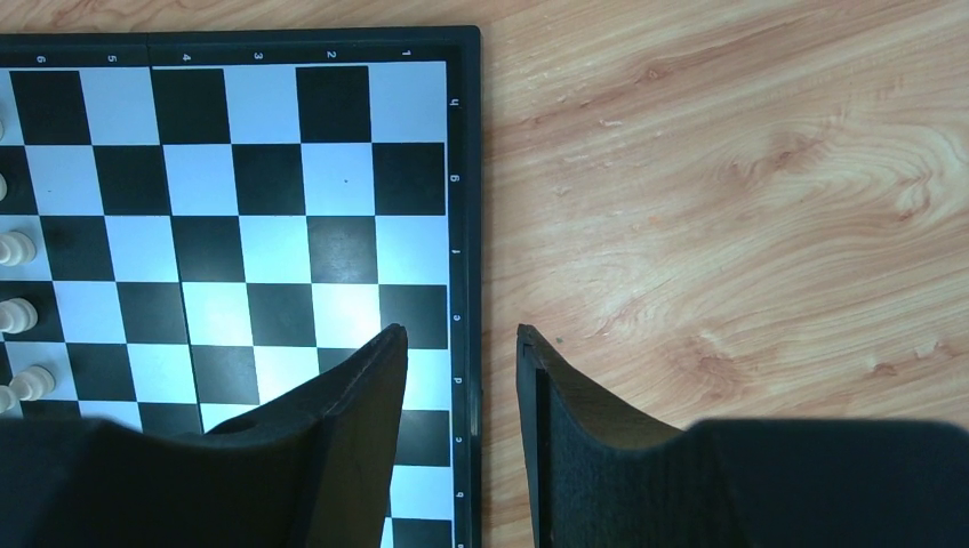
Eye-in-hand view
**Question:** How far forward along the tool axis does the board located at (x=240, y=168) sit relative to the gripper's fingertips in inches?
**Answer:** About 3.7 in.

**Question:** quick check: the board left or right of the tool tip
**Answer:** Left.

